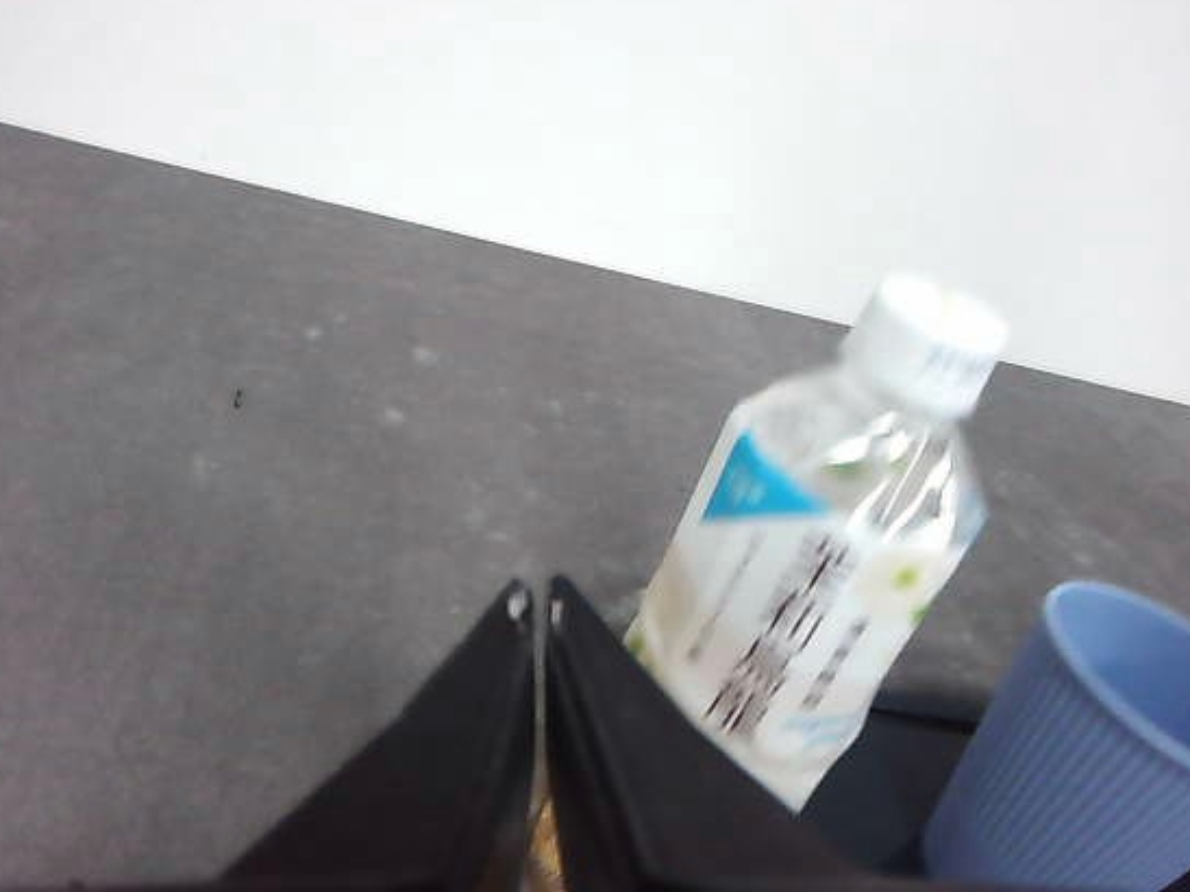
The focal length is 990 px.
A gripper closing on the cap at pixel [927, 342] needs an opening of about 3cm.
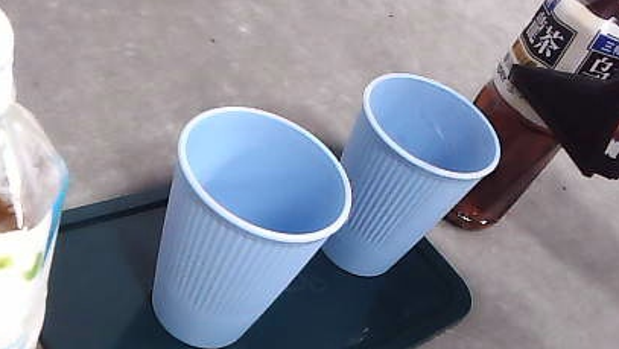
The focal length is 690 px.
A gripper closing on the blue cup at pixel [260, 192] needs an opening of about 7cm.
